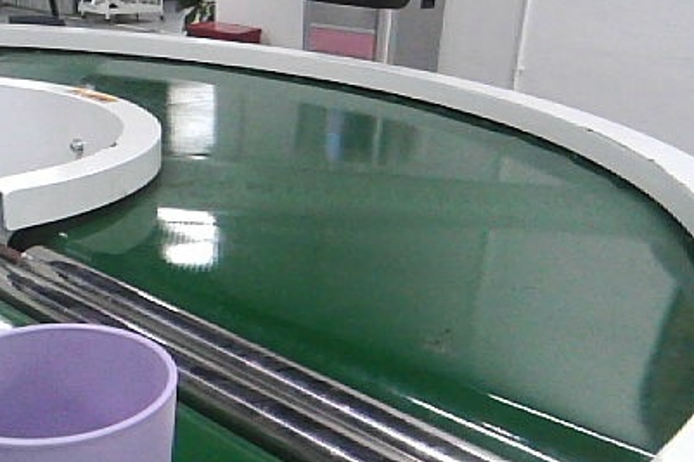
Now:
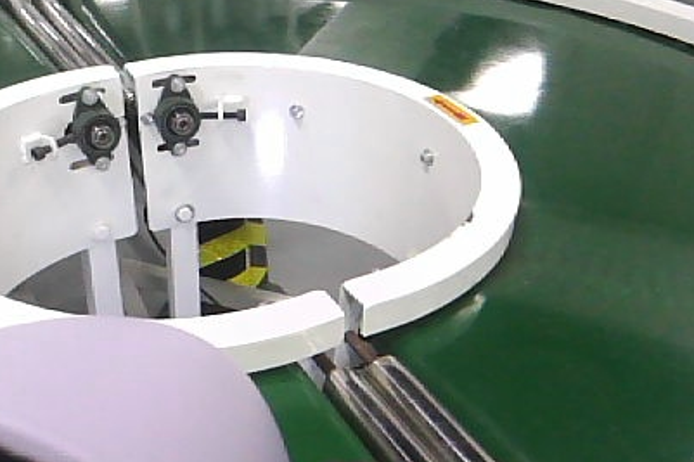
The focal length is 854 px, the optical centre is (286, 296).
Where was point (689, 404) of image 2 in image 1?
[335, 245]
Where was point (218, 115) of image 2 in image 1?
out of view
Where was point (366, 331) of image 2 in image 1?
[10, 224]
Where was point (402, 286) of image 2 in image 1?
[45, 179]
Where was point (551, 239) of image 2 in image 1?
[201, 173]
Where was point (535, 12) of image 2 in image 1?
[174, 64]
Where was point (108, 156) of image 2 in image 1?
out of view
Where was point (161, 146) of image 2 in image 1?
out of view
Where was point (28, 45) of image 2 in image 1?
out of view
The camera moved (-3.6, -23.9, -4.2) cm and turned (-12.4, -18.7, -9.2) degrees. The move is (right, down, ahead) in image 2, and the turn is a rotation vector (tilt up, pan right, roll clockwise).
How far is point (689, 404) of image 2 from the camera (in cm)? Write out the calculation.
Match in image 1: (335, 245)
Lens distortion: small
Corrected for the turn = (335, 245) rotated by (12.4, 18.7, 9.2) degrees = (663, 75)
Parallax in y = 75 - 404 = -329 px
Pixels from centre = 75 - 296 = -221 px
Depth = (focal length * move down - pixels from centre * move ahead) / parallax = (854 * (-23.9) - (-221) * (-4.2)) / (-329) = (-20410.6 - 928.2) / (-329) = -21338.8 / (-329) = 64.9 cm
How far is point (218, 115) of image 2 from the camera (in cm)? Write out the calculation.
Match in image 1: out of view, so can't triangulate
Depth by eye ≈ 109.5 cm
